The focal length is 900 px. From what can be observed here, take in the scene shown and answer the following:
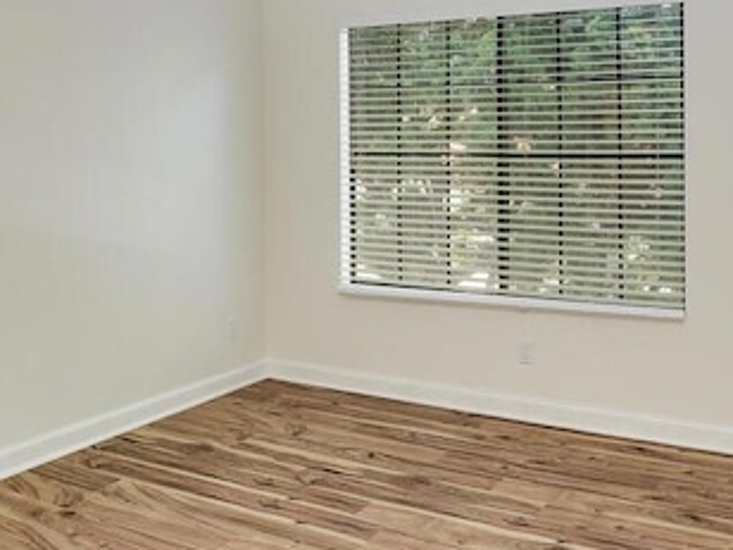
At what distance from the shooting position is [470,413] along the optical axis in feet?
15.3

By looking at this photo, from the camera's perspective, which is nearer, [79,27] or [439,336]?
[79,27]

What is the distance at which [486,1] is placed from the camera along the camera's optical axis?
172 inches

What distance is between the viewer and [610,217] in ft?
13.9

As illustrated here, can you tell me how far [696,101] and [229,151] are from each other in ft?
7.91

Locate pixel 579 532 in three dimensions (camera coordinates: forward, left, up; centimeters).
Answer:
(328, -74, -88)

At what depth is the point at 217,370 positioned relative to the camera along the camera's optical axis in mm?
4943

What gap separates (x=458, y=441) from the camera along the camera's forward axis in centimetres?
424

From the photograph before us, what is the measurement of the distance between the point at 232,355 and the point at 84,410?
104 centimetres

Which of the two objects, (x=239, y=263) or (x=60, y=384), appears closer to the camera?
(x=60, y=384)

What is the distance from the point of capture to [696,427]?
13.5 ft

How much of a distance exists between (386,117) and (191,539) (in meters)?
2.47

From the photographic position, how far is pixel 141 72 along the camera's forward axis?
13.9 feet

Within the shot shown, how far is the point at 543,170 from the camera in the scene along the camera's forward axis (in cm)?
438

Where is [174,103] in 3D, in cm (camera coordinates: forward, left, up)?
(446, 97, 87)

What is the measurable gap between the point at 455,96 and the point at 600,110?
776mm

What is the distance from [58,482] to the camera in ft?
12.3

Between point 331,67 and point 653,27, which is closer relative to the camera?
point 653,27

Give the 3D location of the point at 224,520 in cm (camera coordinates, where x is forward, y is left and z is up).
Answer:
(340, 51, -87)

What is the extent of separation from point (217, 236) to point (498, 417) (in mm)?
1735

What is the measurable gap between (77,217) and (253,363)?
1.56 m
